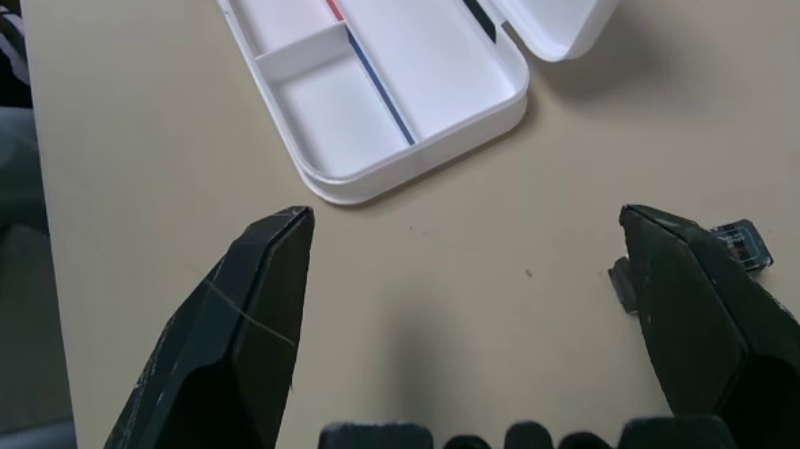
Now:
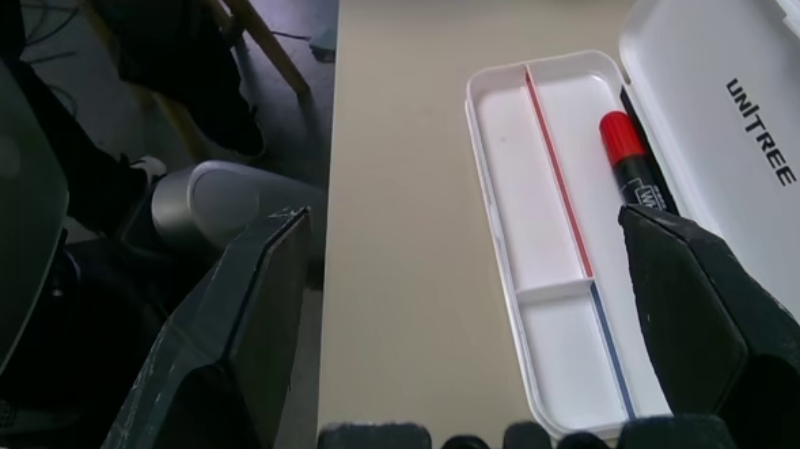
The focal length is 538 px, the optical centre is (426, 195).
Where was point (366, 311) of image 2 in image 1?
[92, 150]
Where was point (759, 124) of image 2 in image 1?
out of view
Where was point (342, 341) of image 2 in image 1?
[68, 190]
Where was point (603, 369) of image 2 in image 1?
[380, 117]
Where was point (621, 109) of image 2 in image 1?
out of view
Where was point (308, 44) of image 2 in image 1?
hidden
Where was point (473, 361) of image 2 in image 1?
[232, 159]
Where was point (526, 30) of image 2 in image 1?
out of view
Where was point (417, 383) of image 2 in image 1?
[169, 203]
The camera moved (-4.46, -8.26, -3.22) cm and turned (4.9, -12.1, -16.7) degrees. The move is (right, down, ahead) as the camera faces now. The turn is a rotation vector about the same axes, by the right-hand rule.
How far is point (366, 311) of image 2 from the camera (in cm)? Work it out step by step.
Match in image 1: (92, 150)
Lens distortion: small
With the camera's turn undone = (92, 150) rotated by (-4.9, 12.1, 16.7) degrees = (251, 129)
Disparity in y = 129 - 311 = -182 px
Pixels from centre = 129 - 195 = -66 px
Depth = (focal length * move down - pixels from centre * move ahead) / disparity = (538 * (-8.26) - (-66) * (-3.22)) / (-182) = (-4443.88 - 212.52) / (-182) = -4656.4 / (-182) = 25.6 cm
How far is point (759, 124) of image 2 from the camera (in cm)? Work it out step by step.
Match in image 1: out of view, so can't triangulate
Depth by eye ≈ 21.3 cm
